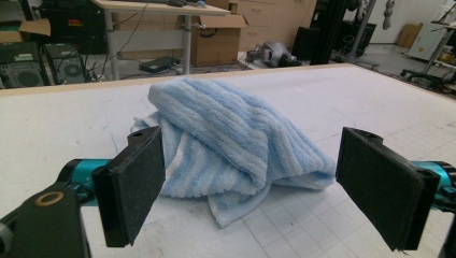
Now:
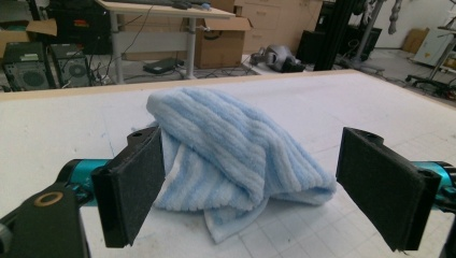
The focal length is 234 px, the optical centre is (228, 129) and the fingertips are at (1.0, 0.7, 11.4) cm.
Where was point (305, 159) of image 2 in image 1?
[306, 144]
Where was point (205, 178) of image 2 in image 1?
[209, 165]
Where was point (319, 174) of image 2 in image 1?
[320, 158]
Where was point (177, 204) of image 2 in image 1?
[182, 191]
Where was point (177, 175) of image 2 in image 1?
[181, 163]
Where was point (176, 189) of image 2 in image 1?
[180, 177]
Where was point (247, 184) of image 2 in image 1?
[250, 168]
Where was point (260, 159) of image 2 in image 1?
[263, 144]
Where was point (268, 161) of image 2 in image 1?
[270, 146]
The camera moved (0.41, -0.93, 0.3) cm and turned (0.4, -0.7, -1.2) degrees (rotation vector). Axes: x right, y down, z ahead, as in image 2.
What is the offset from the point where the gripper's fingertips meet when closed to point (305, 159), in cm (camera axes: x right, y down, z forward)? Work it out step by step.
Match in image 1: (306, 144)
Lens distortion: small
With the camera's turn undone = (306, 144) rotated by (-0.4, 0.7, 1.2) degrees = (309, 147)
Shift in y = 147 − 159 = -12 px
Pixels from centre = 147 − 129 = 18 px
Depth = (focal length × move down − pixels from centre × move ahead) ÷ shift = (234 × (-0.93) − 18 × 0.3) ÷ (-12) = (-217.62 − 5.4) ÷ (-12) = -223.02 ÷ (-12) = 18.6 cm
Right of the camera = (x − centre x) × depth ÷ focal length = (305 − 228) × 18.6 ÷ 234 = 6.1 cm
Down from the camera = (y − centre y) × depth ÷ focal length = (159 − 129) × 18.6 ÷ 234 = 2.4 cm
Offset = (right, down, depth) − fingertips = (6.1, 2.4, 18.6) − (1.0, 0.7, 11.4) = (5.1, 1.7, 7.2) cm
Between the fingers? no
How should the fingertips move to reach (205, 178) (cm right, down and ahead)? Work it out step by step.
Match in image 1: (209, 165)
Lens distortion: small
With the camera's turn undone = (209, 165) rotated by (-0.4, 0.7, 1.2) degrees = (211, 166)
Shift in y = 166 − 178 = -12 px
Pixels from centre = 166 − 129 = 37 px
Depth = (focal length × move down − pixels from centre × move ahead) ÷ shift = (234 × (-0.93) − 37 × 0.3) ÷ (-12) = (-217.62 − 11.1) ÷ (-12) = -228.72 ÷ (-12) = 19.1 cm
Right of the camera = (x − centre x) × depth ÷ focal length = (205 − 228) × 19.1 ÷ 234 = -1.9 cm
Down from the camera = (y − centre y) × depth ÷ focal length = (178 − 129) × 19.1 ÷ 234 = 4.0 cm
Offset = (right, down, depth) − fingertips = (-1.9, 4.0, 19.1) − (1.0, 0.7, 11.4) = (-2.9, 3.3, 7.7) cm
Between the fingers? no
